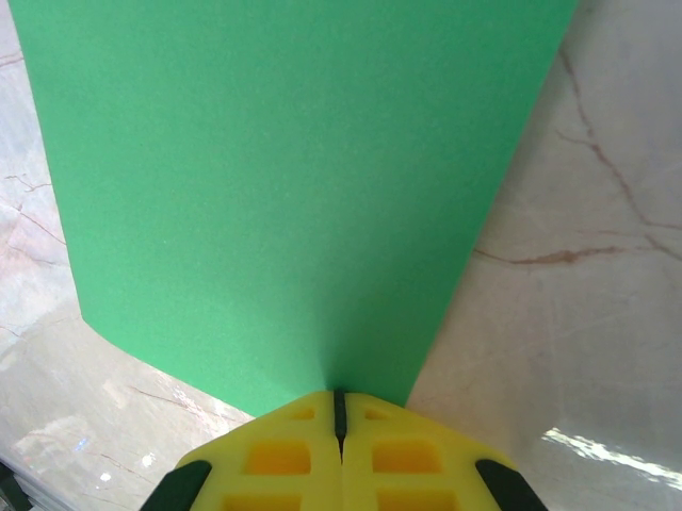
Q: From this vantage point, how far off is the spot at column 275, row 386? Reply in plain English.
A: It's 9.9 cm away.
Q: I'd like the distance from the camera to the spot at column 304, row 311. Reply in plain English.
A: 8.3 cm from the camera.
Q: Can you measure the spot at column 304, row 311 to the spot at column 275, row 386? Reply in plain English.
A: Close to 2.7 cm.
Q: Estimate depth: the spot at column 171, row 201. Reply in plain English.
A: Close to 8.7 cm.
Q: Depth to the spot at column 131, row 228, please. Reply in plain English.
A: That's 9.7 cm.
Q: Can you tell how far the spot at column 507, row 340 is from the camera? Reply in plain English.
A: Estimated at 6.7 cm.
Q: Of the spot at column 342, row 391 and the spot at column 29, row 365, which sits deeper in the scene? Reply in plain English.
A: Looks like the spot at column 29, row 365.
